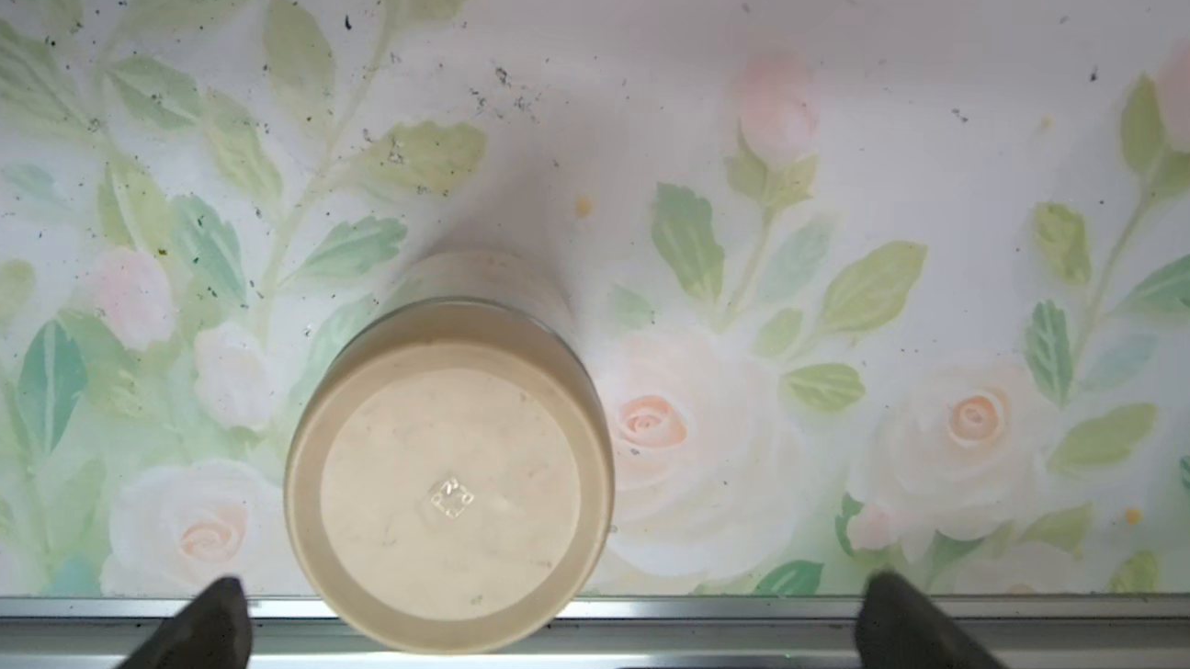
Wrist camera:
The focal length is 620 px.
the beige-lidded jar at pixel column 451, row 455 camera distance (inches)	6
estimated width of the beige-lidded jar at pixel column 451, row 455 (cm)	8
